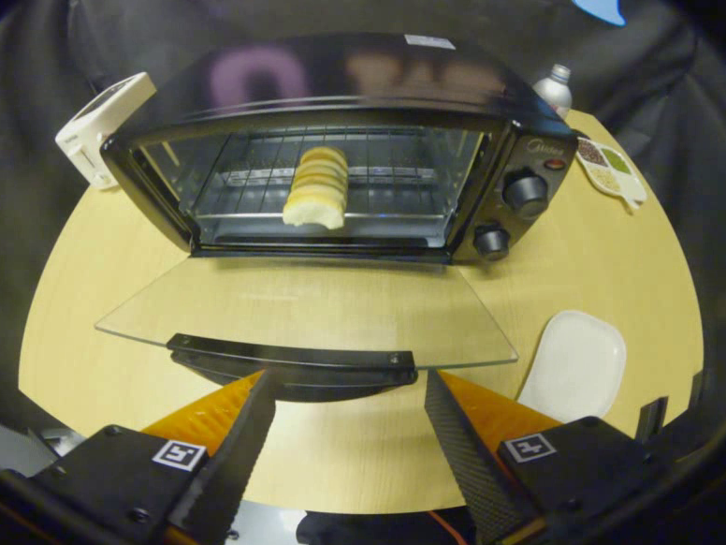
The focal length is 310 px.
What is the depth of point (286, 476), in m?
0.197
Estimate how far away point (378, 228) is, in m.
0.297
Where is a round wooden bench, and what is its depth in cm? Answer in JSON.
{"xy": [118, 359], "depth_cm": 26.1}
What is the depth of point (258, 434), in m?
0.105
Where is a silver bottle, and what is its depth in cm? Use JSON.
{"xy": [555, 87], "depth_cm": 27.8}
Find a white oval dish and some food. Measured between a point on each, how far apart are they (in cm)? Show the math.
White oval dish: at (577, 364), depth ≈ 23.8 cm
Food: at (316, 187), depth ≈ 23.9 cm
Gap across the image ≈ 32.9 cm
Depth gap = 23.9 - 23.8 = 0.1 cm
Straight-line distance = √(gap across the image² + depth gap²) = √(32.9² + 0.1²) = 32.9 cm
